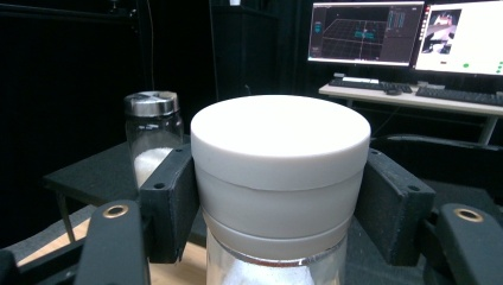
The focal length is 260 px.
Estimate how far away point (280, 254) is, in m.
0.072
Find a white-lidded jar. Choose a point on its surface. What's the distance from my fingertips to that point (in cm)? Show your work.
Where the fingertips would meet: pixel (271, 162), depth ≈ 11.2 cm
White-lidded jar: pixel (279, 178), depth ≈ 6.2 cm
Ahead = object depth − fingertip depth = 6.2 − 11.2 = -5.0 cm
Right of the fingertips ≈ -0.2 cm
Down from the fingertips ≈ 0.0 cm
Total distance = √(ahead² + right² + down²) = √((-5.0)² + (-0.2)² + 0.0²) = 5.0 cm
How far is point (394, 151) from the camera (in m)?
0.670
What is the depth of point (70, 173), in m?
0.324
